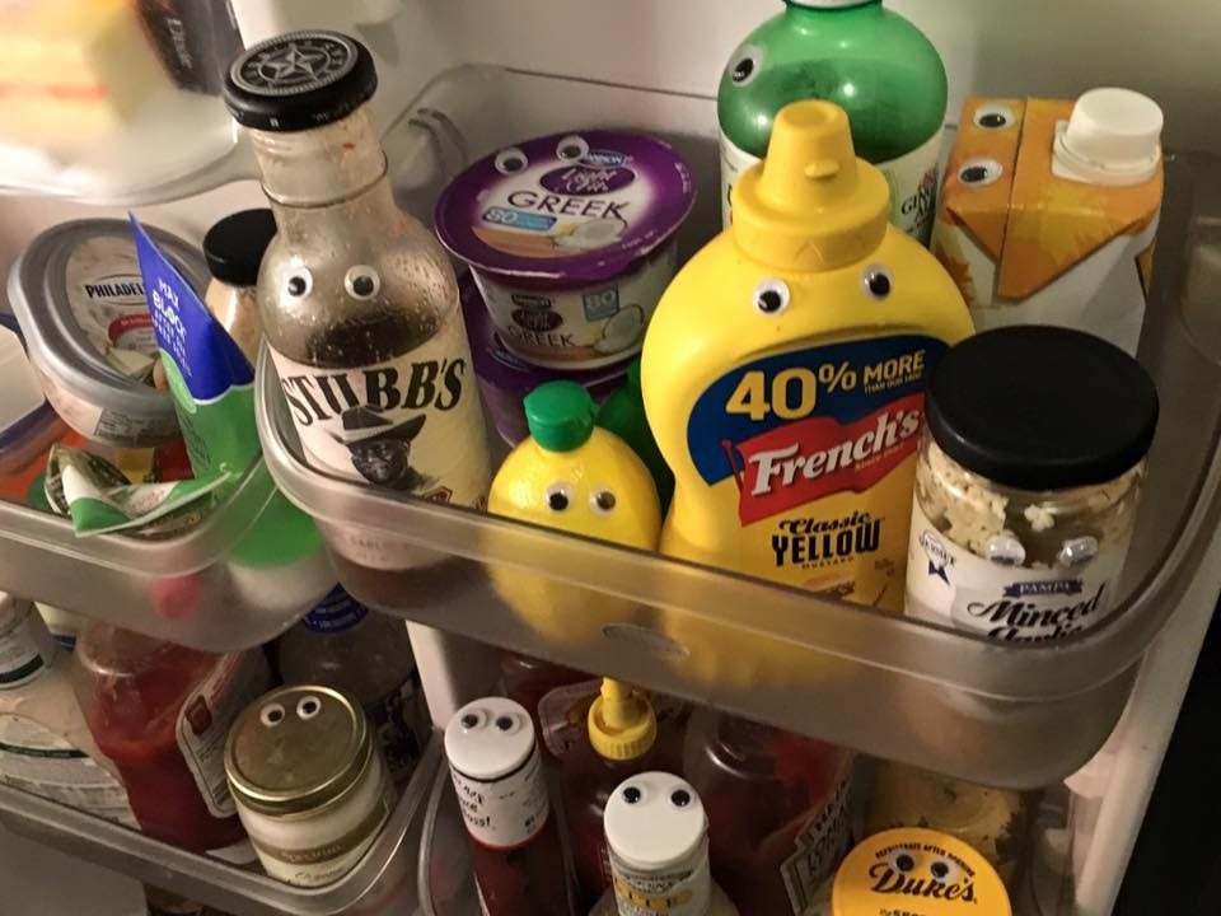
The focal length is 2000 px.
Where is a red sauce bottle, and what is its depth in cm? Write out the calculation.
Pixel: (168, 729)
Opposite edges: (125, 630), (227, 856)
Size in pixels = sqrt((227 - 125)**2 + (856 - 630)**2) = 248 px
Real size ~ 10.9 cm
Distance from the camera = focal length * real size / size in pixels = 2000 * 10.9 / 248 = 87.9 cm
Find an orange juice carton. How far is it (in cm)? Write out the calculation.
Pixel: (1055, 211)
Opposite edges: (1042, 323), (1067, 102)
Size in pixels = sqrt((1067 - 1042)**2 + (323 - 102)**2) = 222 px
Real size ~ 7.3 cm
Distance from the camera = focal length * real size / size in pixels = 2000 * 7.3 / 222 = 65.8 cm
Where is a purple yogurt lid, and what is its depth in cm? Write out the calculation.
Pixel: (567, 206)
Opposite edges: (438, 227), (695, 186)
Size in pixels = sqrt((695 - 438)**2 + (227 - 186)**2) = 260 px
Real size ~ 9.8 cm
Distance from the camera = focal length * real size / size in pixels = 2000 * 9.8 / 260 = 75.4 cm
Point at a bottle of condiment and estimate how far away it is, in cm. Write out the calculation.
Pixel: (355, 284)
Opposite edges: (282, 36), (386, 562)
Size in pixels = sqrt((386 - 282)**2 + (562 - 36)**2) = 536 px
Real size ~ 17.7 cm
Distance from the camera = focal length * real size / size in pixels = 2000 * 17.7 / 536 = 66.0 cm
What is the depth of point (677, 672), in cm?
66.1
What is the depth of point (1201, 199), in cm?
71.1
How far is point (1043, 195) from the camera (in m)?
0.64
